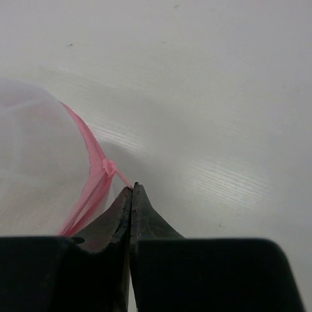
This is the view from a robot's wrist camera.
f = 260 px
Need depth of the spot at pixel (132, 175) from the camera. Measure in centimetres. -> Approximately 30.3 centimetres.
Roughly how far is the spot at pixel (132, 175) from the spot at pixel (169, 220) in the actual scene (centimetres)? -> Approximately 6.8 centimetres.
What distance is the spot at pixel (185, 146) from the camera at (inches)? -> Approximately 12.0 inches.
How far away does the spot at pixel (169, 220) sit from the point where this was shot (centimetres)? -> Approximately 29.5 centimetres.
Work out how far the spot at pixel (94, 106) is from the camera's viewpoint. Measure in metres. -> Approximately 0.314 metres.
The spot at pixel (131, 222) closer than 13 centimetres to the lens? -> Yes.
